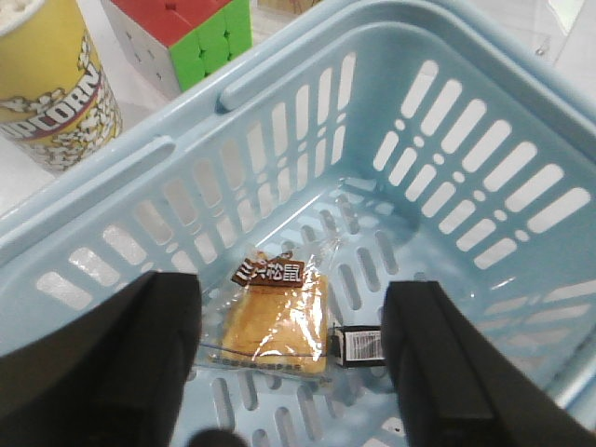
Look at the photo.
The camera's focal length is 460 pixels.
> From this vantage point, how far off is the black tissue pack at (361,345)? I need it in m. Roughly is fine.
0.31 meters from the camera.
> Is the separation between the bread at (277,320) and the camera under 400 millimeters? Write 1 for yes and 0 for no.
1
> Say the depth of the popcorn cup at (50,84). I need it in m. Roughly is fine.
It's roughly 0.31 meters from the lens.
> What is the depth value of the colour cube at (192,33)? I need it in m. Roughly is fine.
Its depth is about 0.37 meters.
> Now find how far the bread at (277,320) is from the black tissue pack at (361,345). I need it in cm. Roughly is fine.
Looks like 6 centimeters.
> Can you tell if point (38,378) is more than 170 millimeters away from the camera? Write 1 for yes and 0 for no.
0
